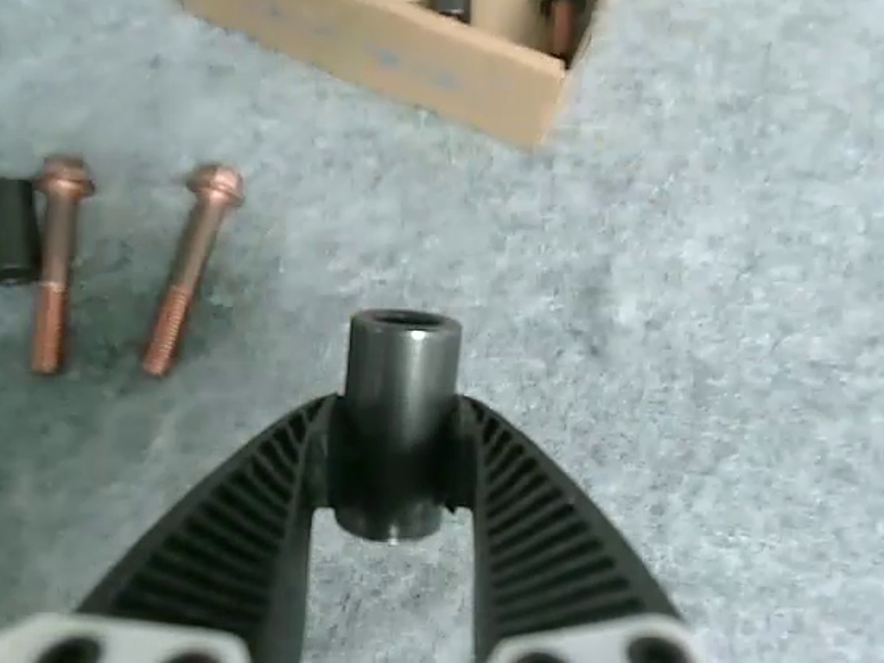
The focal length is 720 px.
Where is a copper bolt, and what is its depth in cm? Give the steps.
Location: (217, 185)
Opposite edges: (169, 370), (221, 165)
Size in the image = √((221 - 169)² + (370 - 165)²) = 211 px
Real size ≈ 7.3 cm
Distance from the camera = focal length · real size / size in the image = 720 · 7.3 / 211 = 24.9 cm
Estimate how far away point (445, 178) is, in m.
0.269
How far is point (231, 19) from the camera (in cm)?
27.8
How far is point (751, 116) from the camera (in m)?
0.282
